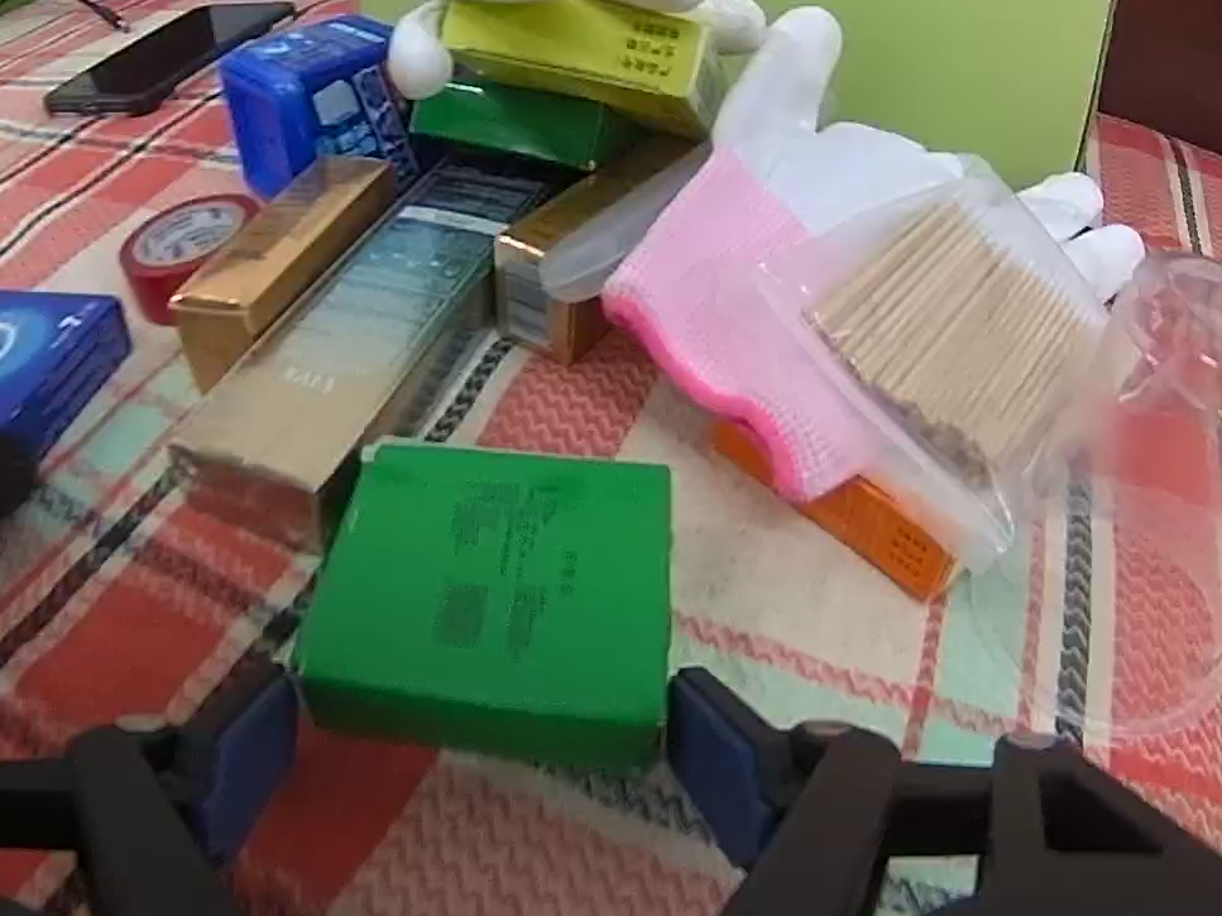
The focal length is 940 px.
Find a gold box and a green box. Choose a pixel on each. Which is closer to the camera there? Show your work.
Gold box: at (331, 202), depth: about 25.6 cm
Green box: at (492, 607), depth: about 13.9 cm
Depths: 13.9 < 25.6
Answer: green box
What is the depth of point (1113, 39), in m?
0.340
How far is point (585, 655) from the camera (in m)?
0.131
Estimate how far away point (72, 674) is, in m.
0.175
